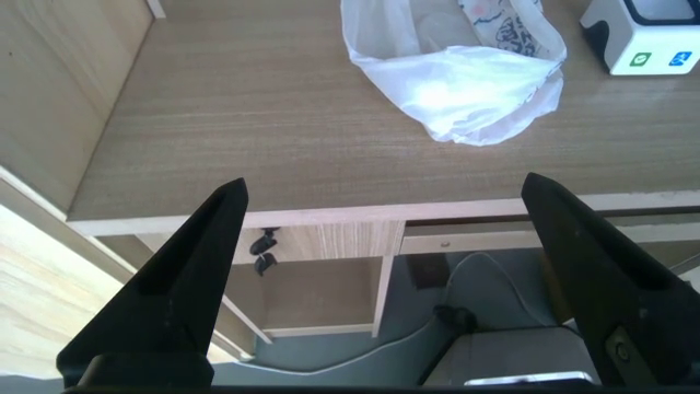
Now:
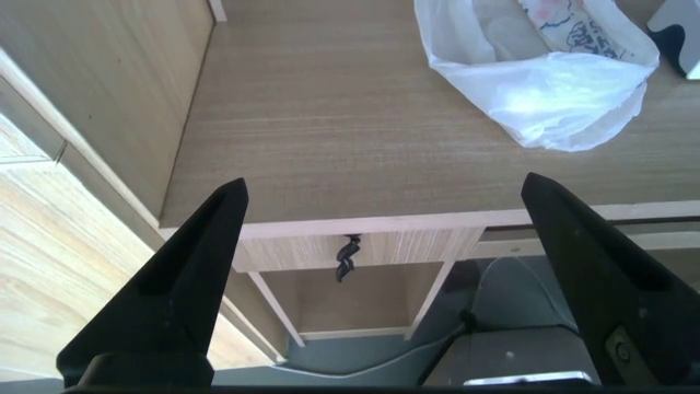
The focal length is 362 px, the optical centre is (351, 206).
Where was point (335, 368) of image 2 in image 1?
[301, 364]
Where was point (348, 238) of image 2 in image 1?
[263, 231]
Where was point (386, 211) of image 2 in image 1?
[291, 205]
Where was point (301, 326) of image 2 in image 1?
[265, 323]
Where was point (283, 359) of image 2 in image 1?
[250, 356]
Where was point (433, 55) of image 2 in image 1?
[354, 50]
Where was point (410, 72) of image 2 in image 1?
[339, 68]
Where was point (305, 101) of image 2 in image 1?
[230, 97]
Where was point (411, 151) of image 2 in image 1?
[326, 146]
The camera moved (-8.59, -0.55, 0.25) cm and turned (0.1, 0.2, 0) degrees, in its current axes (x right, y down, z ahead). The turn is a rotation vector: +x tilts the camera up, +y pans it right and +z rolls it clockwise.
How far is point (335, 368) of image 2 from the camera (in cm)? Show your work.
Same point in image 1: (301, 364)
Lens distortion: small
Corrected for the turn = (301, 364) rotated by (-0.1, -0.2, 0) degrees = (300, 365)
Disparity in x = 300 - 335 = -35 px
Pixels from centre = 300 - 351 = -51 px
Depth = (focal length * move right - pixels from centre * move ahead) / disparity = (362 * (-8.59) - (-51) * 0.25) / (-35) = (-3109.58 - (-12.75)) / (-35) = -3096.83 / (-35) = 88.5 cm
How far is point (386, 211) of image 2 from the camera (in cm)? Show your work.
Same point in image 1: (291, 205)
Lens distortion: small
Corrected for the turn = (291, 205) rotated by (-0.1, -0.2, 0) degrees = (290, 206)
Disparity in x = 290 - 386 = -96 px
Pixels from centre = 290 - 351 = -61 px
Depth = (focal length * move right - pixels from centre * move ahead) / disparity = (362 * (-8.59) - (-61) * 0.25) / (-96) = (-3109.58 - (-15.25)) / (-96) = -3094.33 / (-96) = 32.2 cm
